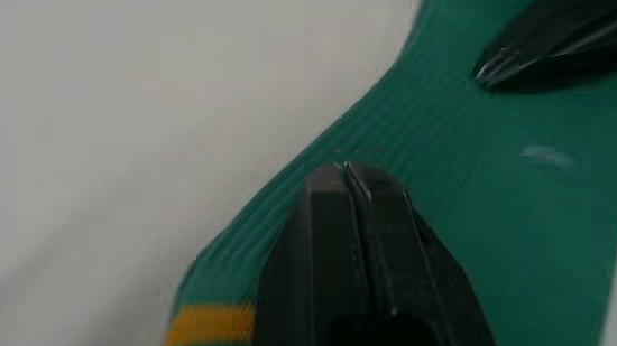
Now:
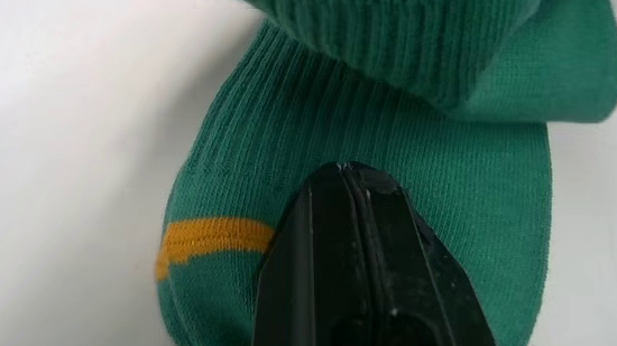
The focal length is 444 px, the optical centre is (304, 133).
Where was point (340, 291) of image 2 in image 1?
on the gripper
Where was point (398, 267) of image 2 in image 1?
on the gripper
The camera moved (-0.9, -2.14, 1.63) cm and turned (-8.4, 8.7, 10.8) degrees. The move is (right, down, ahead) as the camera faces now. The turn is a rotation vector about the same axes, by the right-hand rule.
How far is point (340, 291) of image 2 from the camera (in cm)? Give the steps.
Same point in image 1: it moves with the camera, so can't triangulate
Depth by eye: about 5.8 cm
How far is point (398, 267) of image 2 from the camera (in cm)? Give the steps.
Same point in image 1: it moves with the camera, so can't triangulate
Depth by eye: about 6.1 cm
